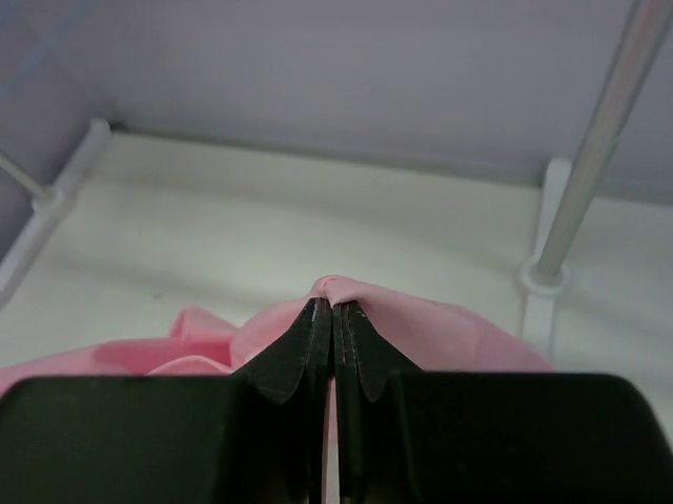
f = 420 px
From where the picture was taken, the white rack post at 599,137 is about 29.4 centimeters away.
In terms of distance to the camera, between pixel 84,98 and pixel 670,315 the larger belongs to pixel 84,98.
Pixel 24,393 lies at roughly 3.3 centimeters from the camera.
